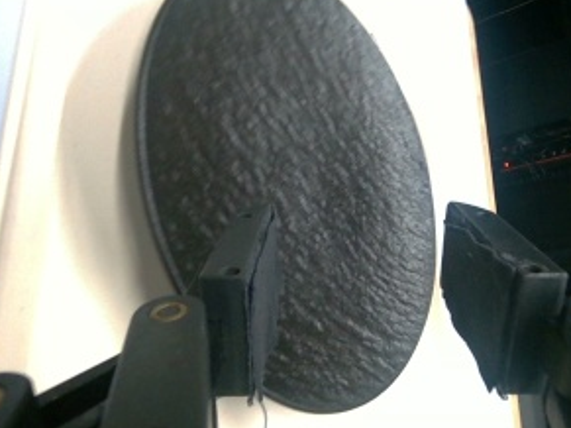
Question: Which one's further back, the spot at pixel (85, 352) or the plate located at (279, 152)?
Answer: The plate located at (279, 152).

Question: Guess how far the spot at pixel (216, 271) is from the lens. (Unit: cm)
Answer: 7.2 centimetres.

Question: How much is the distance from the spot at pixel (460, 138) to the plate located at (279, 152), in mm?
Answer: 300 millimetres.

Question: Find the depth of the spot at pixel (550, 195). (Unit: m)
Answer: 1.679 metres.

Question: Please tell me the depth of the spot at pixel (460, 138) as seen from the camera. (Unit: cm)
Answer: 42.2 centimetres.

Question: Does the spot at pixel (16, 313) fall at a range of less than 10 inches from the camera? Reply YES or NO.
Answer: YES.

